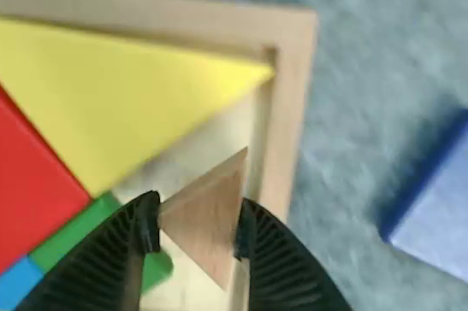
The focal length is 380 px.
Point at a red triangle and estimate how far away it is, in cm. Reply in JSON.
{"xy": [12, 194], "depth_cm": 12.4}
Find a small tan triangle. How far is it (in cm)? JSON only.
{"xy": [198, 216], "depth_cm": 10.4}
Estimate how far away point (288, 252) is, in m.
0.096
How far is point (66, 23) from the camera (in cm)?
11.2
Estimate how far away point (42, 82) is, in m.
0.114
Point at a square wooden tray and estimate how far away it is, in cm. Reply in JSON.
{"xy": [276, 34], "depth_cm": 10.7}
